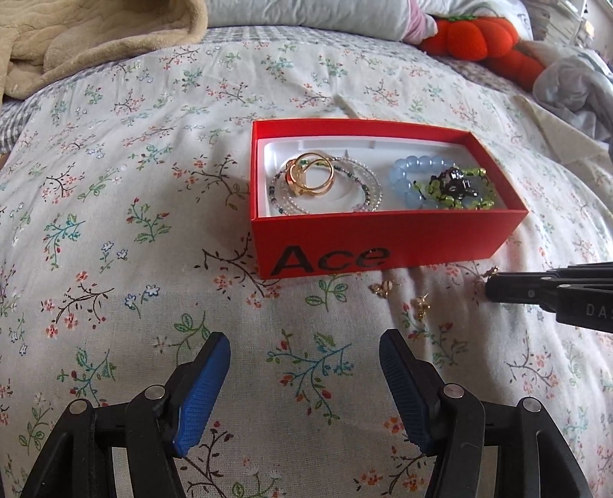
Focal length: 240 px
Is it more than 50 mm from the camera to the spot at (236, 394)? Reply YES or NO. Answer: YES.
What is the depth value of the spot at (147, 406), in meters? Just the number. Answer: 0.064
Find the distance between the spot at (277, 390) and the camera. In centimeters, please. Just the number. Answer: 13.3
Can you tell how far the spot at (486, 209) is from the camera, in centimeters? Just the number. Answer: 15.4
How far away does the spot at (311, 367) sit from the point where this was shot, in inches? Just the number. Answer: 5.6
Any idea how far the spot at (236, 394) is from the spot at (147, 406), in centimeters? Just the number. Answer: 7.2
